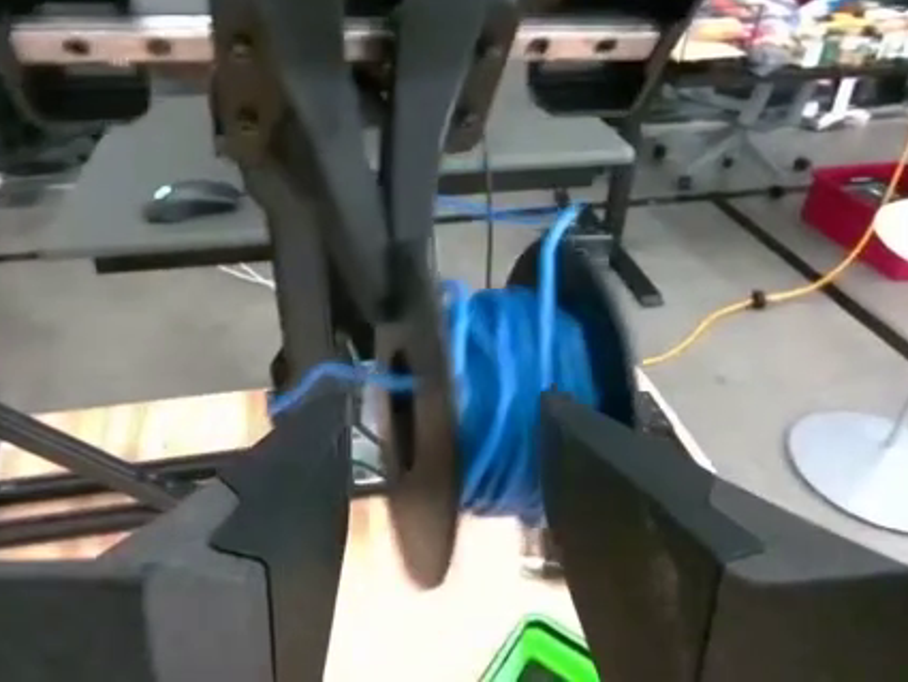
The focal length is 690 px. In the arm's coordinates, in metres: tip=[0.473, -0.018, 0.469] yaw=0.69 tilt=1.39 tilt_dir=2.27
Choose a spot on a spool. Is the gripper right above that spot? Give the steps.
Spool: at (488, 394)
Where the gripper would land: (445, 518)
Error right in the image ≈ 0.008 m
Error up in the image ≈ 0.013 m
Image right, in the arm's axes = (cos(yaw), sin(yaw)) = (cos(0.69), sin(0.69)) = (0.771, 0.637)
Image up, in the arm's axes = (-sin(yaw), cos(yaw)) = (-0.637, 0.771)
Move = error right × image right + error up × image up = 0.008 × (0.771, 0.637) + 0.013 × (-0.637, 0.771) = (-0.002, 0.015) m
Target = tip + move = (0.473, -0.018) + (-0.002, 0.015) = (0.471, -0.003) m
Distance to move = √((-0.002)² + 0.015²) = 0.015 m
Lined up (within 0.02 m)? 0.015 < 0.02, so yes
